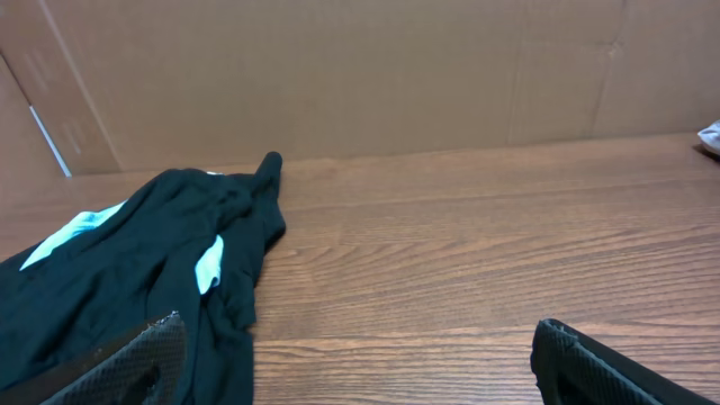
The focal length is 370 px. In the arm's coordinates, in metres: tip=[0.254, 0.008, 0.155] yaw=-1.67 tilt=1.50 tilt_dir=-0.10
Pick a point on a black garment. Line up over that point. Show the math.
Black garment: at (114, 279)
Going straight down, the gripper lands: below the picture
Offset right in the picture ~ -0.223 m
Offset up in the picture ~ 0.174 m
Picture right, in the arm's axes = (cos(yaw), sin(yaw)) = (cos(-1.67), sin(-1.67)) = (-0.099, -0.995)
Picture up, in the arm's axes = (-sin(yaw), cos(yaw)) = (0.995, -0.099)
Move = offset right * picture right + offset up * picture up = -0.223 * (-0.099, -0.995) + 0.174 * (0.995, -0.099) = (0.195, 0.205) m
Target = tip + move = (0.254, 0.008) + (0.195, 0.205) = (0.449, 0.213) m
Length of the move = sqrt(0.195**2 + 0.205**2) = 0.283 m
Lined up before moving (within 0.02 m)? 0.283 >= 0.02, so no
